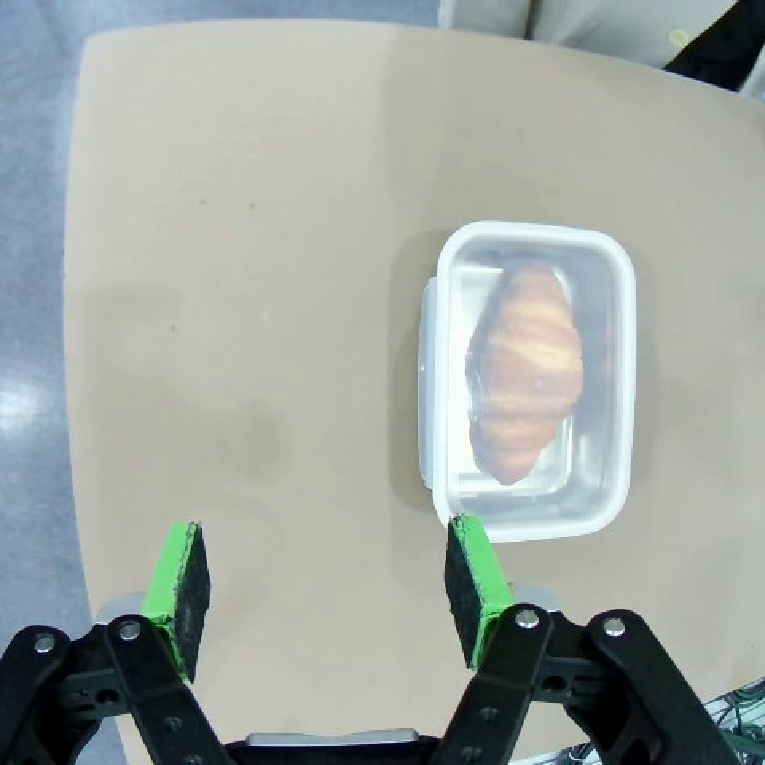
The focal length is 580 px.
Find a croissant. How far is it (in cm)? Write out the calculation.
Location: (525, 365)
Opposite edges: (519, 268), (530, 472)
Span in the image = √((530 - 519)² + (472 - 268)²) = 204 px
True span ≈ 13.8 cm
Distance = focal length · true span / span in the image = 580 · 13.8 / 204 = 39.2 cm
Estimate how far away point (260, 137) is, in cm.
35.7
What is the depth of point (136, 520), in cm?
36.6
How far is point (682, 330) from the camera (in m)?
0.409
